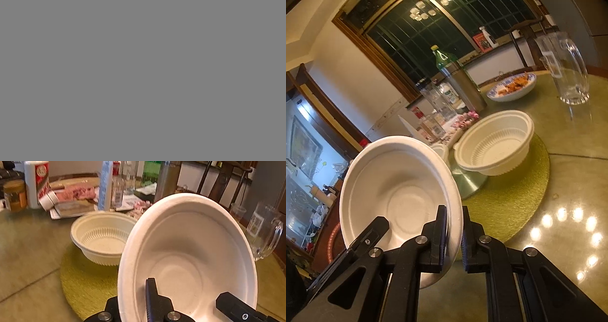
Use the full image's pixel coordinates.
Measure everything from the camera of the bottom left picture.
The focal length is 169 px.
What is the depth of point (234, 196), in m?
1.160
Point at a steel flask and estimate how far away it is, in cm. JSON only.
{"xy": [170, 175], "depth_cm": 49.0}
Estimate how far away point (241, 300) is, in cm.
12.0
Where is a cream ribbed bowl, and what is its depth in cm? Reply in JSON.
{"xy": [103, 238], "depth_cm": 36.2}
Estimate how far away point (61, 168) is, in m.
1.489
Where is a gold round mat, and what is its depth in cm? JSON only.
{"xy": [86, 282], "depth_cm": 27.0}
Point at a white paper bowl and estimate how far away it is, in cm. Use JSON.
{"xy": [187, 257], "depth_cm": 14.9}
